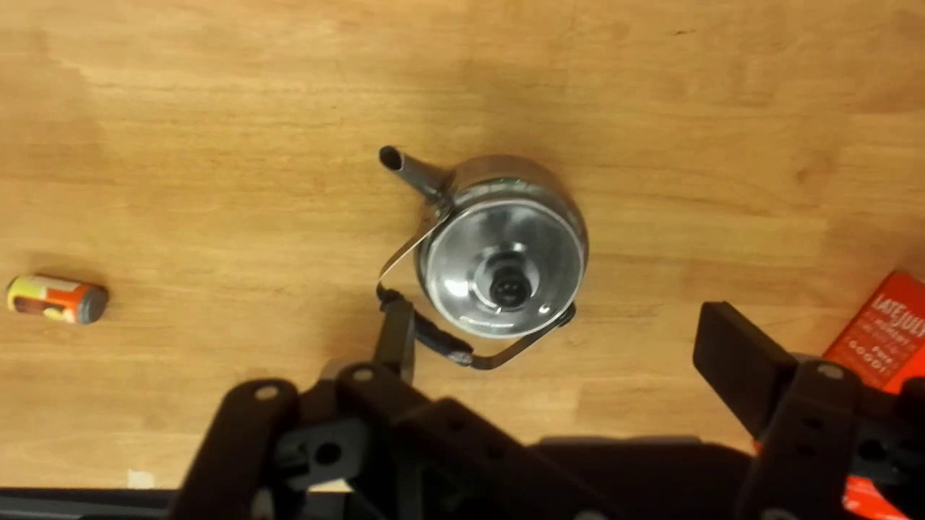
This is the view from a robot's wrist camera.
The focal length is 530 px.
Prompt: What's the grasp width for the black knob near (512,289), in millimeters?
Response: around 24 millimeters

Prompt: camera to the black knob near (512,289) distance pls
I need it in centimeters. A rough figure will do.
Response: around 31 centimeters

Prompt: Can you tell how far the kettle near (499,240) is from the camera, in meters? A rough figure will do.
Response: around 0.31 meters

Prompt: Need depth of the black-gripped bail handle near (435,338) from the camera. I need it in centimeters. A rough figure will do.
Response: around 36 centimeters

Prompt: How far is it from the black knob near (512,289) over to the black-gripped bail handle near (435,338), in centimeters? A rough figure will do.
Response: around 8 centimeters

